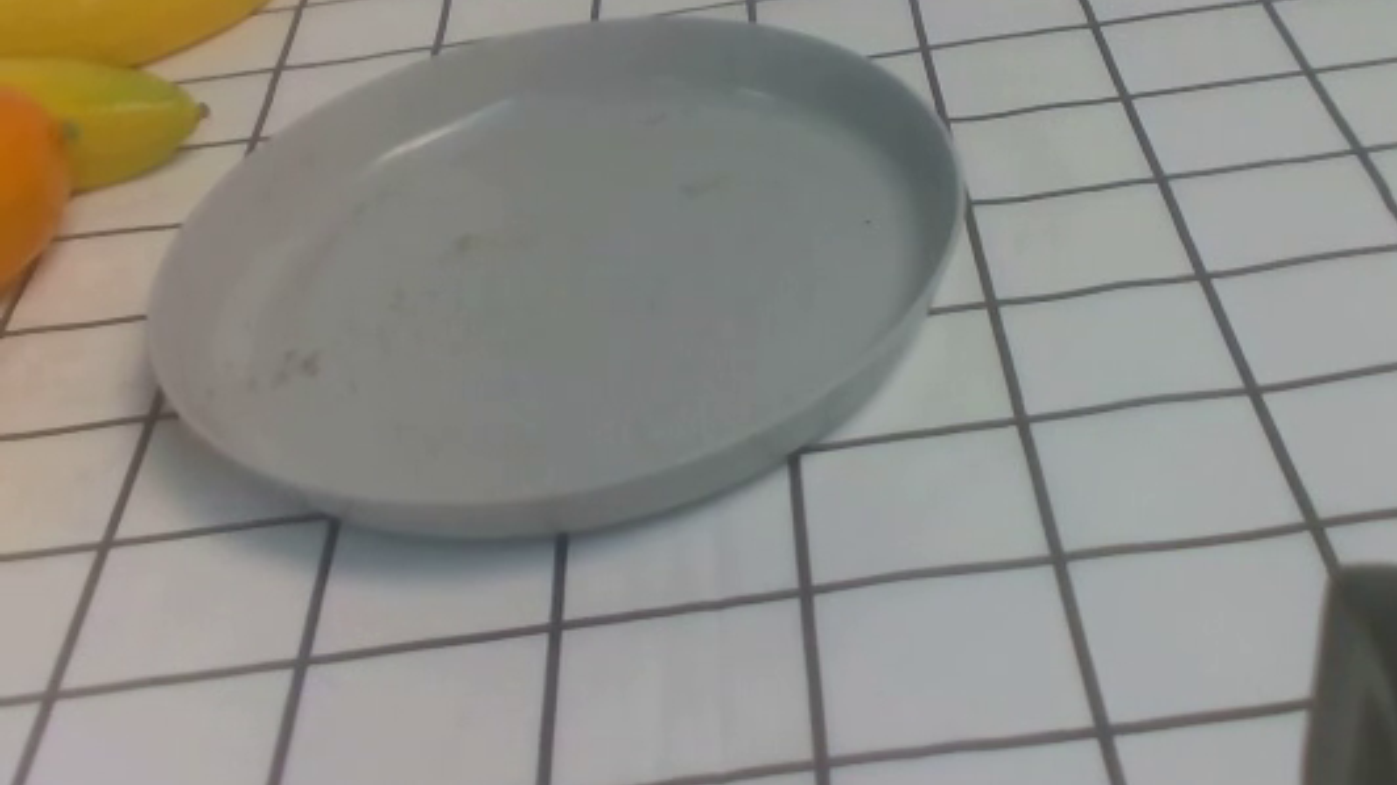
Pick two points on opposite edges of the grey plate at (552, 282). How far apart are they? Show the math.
Real size ≈ 18.7 cm
Edges: (150, 349), (961, 213)
Size in pixels = √((961 - 150)² + (349 - 213)²) = 822 px
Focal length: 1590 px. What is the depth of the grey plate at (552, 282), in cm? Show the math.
Distance = focal length · real size / size in pixels = 1590 · 18.7 / 822 = 36.2 cm
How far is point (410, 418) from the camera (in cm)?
35.5
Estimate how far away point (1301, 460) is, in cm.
31.9
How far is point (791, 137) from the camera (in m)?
0.426
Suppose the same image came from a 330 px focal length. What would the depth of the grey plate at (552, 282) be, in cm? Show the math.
Distance = focal length · real size / size in pixels = 330 · 18.7 / 822 = 7.5 cm
